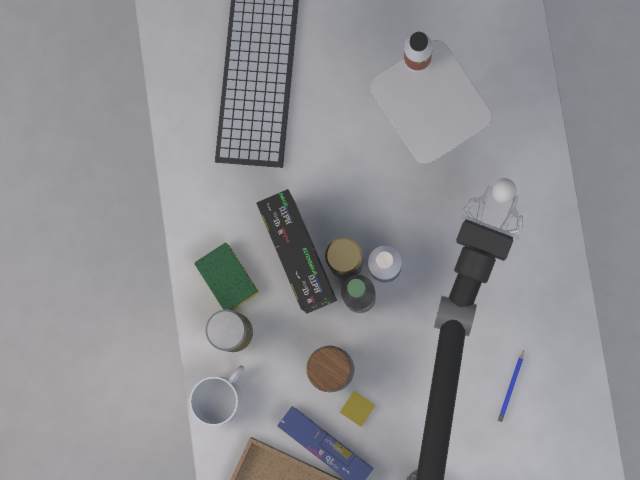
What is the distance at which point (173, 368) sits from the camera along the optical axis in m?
3.179

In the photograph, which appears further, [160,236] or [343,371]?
[160,236]

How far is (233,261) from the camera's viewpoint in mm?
2272

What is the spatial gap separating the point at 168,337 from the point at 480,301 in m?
1.158

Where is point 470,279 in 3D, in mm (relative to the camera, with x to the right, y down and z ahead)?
(254, 67, 2064)

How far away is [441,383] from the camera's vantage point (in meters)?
2.004

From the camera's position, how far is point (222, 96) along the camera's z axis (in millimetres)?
2333

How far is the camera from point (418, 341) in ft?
7.449

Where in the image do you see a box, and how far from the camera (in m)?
(296, 251), 2.152 m

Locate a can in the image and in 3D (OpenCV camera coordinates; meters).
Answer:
(229,331), at (-0.161, 0.163, 2.184)

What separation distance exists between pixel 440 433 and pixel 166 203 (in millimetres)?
718

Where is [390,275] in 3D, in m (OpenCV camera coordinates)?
(0.126, 0.063, 2.186)

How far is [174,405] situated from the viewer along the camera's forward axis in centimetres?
316.8

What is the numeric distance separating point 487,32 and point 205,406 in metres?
0.884

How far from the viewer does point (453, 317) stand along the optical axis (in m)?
2.061

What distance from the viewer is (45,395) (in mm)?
3191

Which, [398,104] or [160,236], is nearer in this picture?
[398,104]

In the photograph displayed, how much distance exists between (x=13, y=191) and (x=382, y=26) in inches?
52.71
